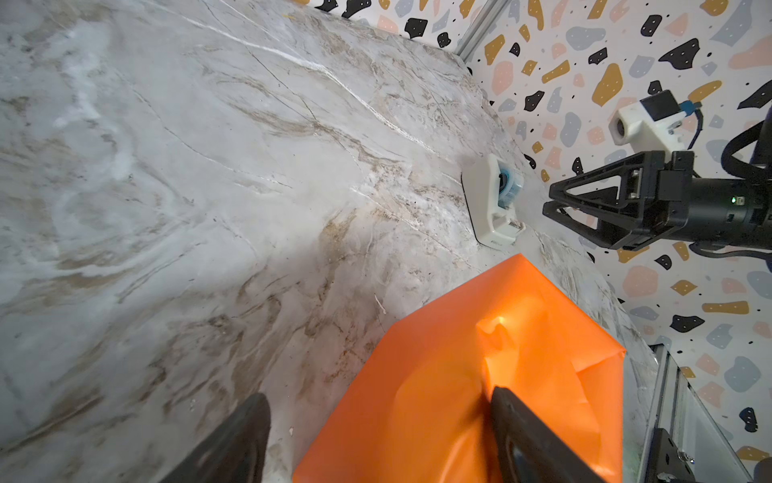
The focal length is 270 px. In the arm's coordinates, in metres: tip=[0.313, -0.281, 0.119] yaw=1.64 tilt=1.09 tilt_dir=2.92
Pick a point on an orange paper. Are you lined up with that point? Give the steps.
Orange paper: at (505, 333)
Where the gripper would land, going straight down: (301, 415)
Offset right in the image ≈ 0.047 m
Offset up in the image ≈ 0.025 m
Image right, in the arm's axes = (cos(yaw), sin(yaw)) = (cos(1.64), sin(1.64)) = (-0.069, 0.998)
Image up, in the arm's axes = (-sin(yaw), cos(yaw)) = (-0.998, -0.069)
Move = offset right · image right + offset up · image up = 0.047 · (-0.069, 0.998) + 0.025 · (-0.998, -0.069) = (-0.028, 0.045) m
New position = tip + move = (0.313, -0.281) + (-0.028, 0.045) = (0.285, -0.236) m
Length of the move = √((-0.028)² + 0.045²) = 0.053 m
Lined up (within 0.02 m)? 0.053 ≥ 0.02, so no
